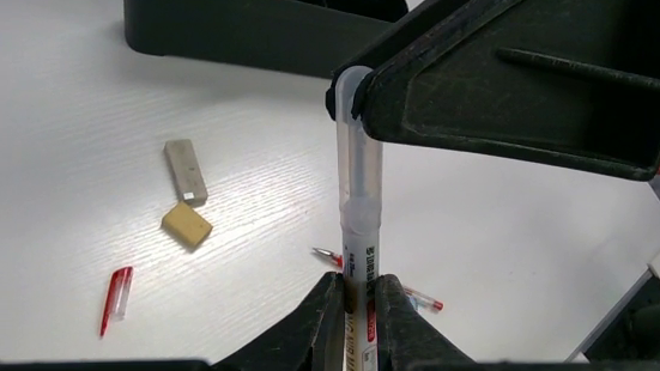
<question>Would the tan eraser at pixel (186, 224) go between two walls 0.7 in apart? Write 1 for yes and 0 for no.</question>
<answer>0</answer>
